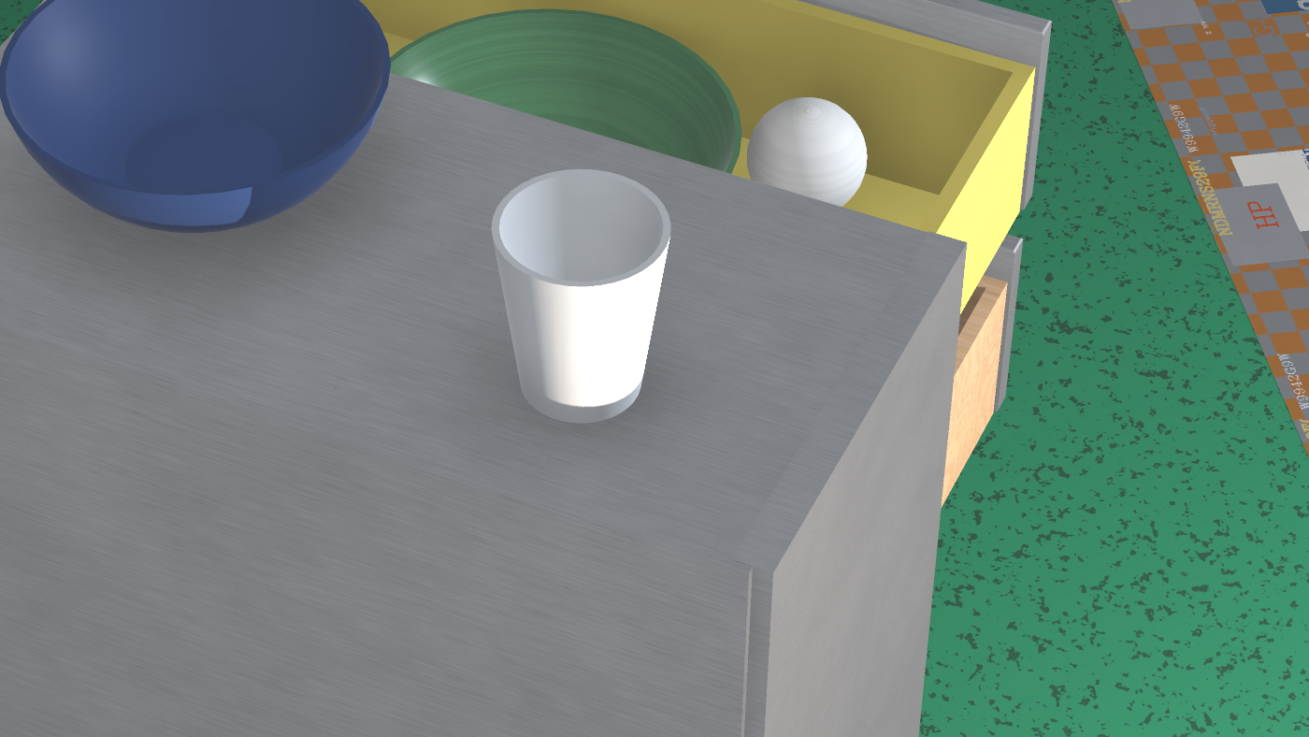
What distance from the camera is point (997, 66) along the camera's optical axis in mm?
1687

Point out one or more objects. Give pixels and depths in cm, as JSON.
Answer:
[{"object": "ball", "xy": [809, 151], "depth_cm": 169.7}, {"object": "cup", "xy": [581, 323], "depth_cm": 140.6}]

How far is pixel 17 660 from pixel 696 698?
0.35 metres

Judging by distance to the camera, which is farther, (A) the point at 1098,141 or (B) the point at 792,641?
(A) the point at 1098,141

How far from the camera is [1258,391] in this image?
2.24 meters

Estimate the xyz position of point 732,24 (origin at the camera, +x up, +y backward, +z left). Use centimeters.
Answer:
(16.3, -173.7, -3.7)

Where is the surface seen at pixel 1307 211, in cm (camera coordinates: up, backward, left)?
(15.8, -368.7, -65.9)

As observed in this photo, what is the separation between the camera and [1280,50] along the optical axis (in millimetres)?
3879

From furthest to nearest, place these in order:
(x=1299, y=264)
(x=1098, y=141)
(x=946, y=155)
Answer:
(x=1299, y=264)
(x=1098, y=141)
(x=946, y=155)

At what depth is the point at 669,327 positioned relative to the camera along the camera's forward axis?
58.86 inches

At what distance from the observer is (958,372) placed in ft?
5.67

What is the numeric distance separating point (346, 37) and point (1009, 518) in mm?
719

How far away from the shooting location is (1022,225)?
7.711 ft

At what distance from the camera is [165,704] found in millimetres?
1612

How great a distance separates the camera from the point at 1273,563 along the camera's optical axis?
2.13 metres

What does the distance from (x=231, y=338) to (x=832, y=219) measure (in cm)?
26.0

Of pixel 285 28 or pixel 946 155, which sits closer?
pixel 285 28

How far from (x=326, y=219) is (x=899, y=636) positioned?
32.5 centimetres
